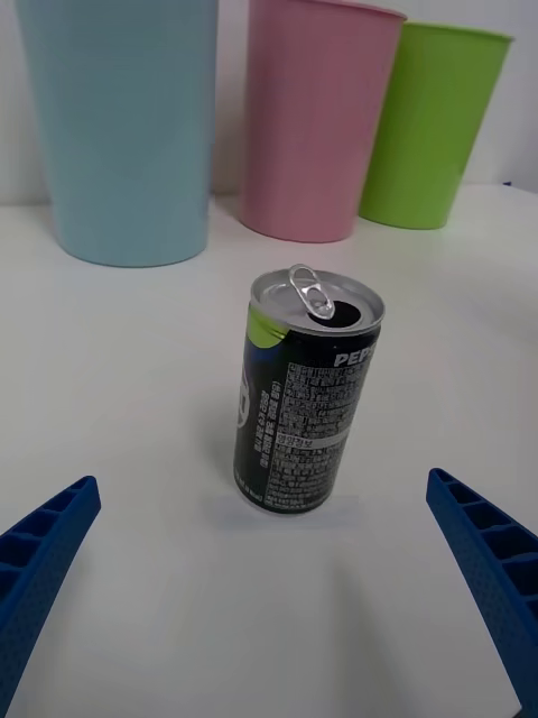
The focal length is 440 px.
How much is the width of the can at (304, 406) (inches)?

1.9

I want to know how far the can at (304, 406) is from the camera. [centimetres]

17.0

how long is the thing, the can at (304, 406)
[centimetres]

11.3

